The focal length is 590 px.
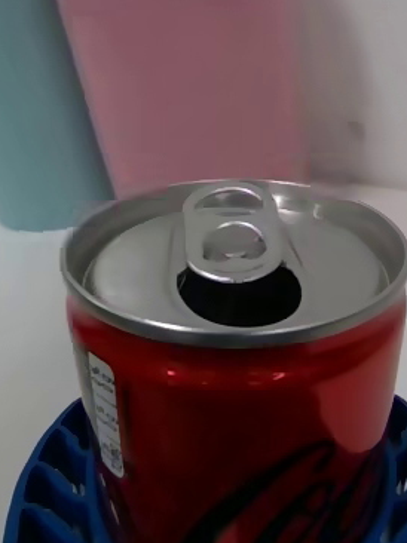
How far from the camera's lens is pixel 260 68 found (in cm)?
34.4

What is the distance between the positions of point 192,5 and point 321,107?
19.1 cm

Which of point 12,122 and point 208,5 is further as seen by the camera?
point 12,122

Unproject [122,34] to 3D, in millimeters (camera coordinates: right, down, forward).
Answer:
(-47, -137, 326)

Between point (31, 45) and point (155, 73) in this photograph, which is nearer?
point (155, 73)

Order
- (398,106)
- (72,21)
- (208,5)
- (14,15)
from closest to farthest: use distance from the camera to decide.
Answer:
(208,5), (72,21), (14,15), (398,106)

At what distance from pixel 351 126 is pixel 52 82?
0.239 meters

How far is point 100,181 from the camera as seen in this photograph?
492 millimetres

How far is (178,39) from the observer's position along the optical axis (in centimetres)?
32.2

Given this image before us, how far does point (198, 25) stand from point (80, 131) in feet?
0.570

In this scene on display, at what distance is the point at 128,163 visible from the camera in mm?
391

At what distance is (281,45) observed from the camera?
34.8 cm

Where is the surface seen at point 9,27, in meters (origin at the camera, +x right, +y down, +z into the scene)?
(-0.137, -0.173, 0.401)

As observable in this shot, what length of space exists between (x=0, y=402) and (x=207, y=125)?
0.204 m

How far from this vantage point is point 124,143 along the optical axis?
1.248 ft

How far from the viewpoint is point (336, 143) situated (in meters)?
0.483

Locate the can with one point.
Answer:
(241,393)

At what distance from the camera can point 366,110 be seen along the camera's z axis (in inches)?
17.78
